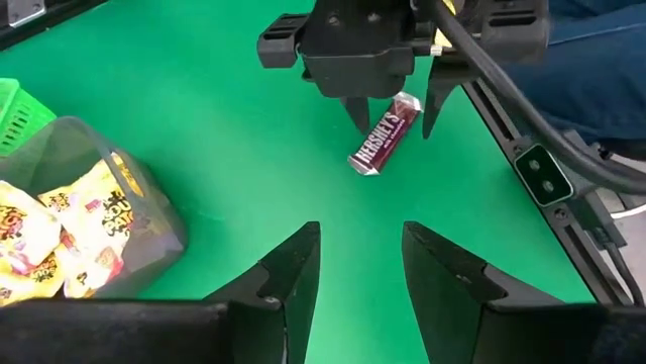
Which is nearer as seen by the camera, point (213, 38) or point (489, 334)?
point (489, 334)

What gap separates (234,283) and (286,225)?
0.23 meters

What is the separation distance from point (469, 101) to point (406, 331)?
0.21 metres

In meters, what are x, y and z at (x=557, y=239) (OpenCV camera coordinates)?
(0.183, 0.042, 0.255)

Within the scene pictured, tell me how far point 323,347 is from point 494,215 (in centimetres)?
17.5

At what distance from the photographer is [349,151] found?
305 millimetres

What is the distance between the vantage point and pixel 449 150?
0.29 m

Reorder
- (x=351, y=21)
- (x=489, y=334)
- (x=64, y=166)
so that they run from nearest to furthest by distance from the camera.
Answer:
1. (x=489, y=334)
2. (x=351, y=21)
3. (x=64, y=166)

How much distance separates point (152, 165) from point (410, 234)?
0.32 meters

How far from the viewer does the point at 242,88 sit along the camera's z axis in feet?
1.14

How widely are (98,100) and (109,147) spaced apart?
0.14 metres

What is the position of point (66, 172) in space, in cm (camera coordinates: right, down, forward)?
(-24.1, -1.2, 30.0)

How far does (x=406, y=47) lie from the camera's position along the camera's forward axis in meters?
0.14

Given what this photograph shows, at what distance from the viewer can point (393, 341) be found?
25.4cm

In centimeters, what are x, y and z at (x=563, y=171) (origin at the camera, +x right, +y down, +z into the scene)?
(15.9, -0.9, 21.6)

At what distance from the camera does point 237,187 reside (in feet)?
1.04

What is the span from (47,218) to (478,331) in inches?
13.69

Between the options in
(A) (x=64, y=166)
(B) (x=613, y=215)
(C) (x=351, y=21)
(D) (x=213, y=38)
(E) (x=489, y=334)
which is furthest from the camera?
(D) (x=213, y=38)

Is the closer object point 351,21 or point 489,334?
point 489,334

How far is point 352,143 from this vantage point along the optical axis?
307mm

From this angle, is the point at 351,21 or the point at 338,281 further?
the point at 338,281

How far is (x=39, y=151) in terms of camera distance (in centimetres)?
27.6

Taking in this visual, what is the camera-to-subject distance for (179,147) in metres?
0.34
